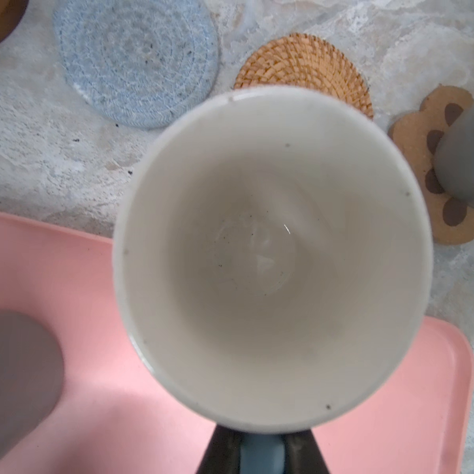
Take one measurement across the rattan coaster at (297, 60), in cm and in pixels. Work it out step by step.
Physical size ~ 9.1 cm
Edges: (250, 56), (364, 82)
Apparent size = sqrt((364 - 250)**2 + (82 - 56)**2) = 117 px
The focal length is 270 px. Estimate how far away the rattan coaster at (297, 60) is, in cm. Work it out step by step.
Depth = focal length * physical size / apparent size = 270 * 9.1 / 117 = 21.0 cm
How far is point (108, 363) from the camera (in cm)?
17.9
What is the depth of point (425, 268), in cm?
7.1
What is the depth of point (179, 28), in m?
0.195
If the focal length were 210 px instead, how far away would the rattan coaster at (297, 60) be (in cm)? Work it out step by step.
Depth = focal length * physical size / apparent size = 210 * 9.1 / 117 = 16.3 cm
